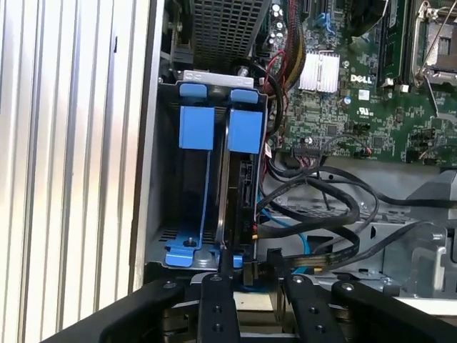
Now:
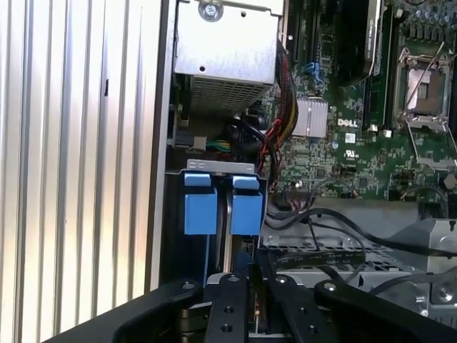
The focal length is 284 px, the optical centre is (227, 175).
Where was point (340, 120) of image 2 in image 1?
[353, 76]
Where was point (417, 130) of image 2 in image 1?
[438, 88]
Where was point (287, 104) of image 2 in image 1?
[294, 44]
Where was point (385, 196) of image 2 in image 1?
[403, 157]
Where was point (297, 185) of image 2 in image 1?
[307, 141]
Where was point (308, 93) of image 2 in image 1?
[319, 47]
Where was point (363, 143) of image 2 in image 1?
[378, 101]
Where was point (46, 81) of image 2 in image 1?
[57, 34]
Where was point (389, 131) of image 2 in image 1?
[406, 86]
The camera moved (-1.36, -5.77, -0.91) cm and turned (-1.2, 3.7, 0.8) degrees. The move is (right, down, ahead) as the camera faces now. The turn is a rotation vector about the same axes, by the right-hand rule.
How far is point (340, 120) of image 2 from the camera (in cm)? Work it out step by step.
Match in image 1: (353, 76)
Lens distortion: small
With the camera's turn undone = (353, 76) rotated by (1.2, -3.7, -0.8) degrees = (331, 70)
Disparity in y = 70 - 120 = -50 px
Pixels from centre = 70 - 175 = -105 px
Depth = (focal length * move down - pixels from centre * move ahead) / disparity = (284 * (-5.77) - (-105) * (-0.91)) / (-50) = (-1638.68 - 95.55) / (-50) = -1734.23 / (-50) = 34.7 cm
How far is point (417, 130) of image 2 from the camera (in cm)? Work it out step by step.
Match in image 1: (438, 88)
Lens distortion: small
With the camera's turn undone = (438, 88) rotated by (1.2, -3.7, -0.8) degrees = (411, 83)
Disparity in y = 83 - 130 = -47 px
Pixels from centre = 83 - 175 = -92 px
Depth = (focal length * move down - pixels from centre * move ahead) / disparity = (284 * (-5.77) - (-92) * (-0.91)) / (-47) = (-1638.68 - 83.72) / (-47) = -1722.4 / (-47) = 36.6 cm
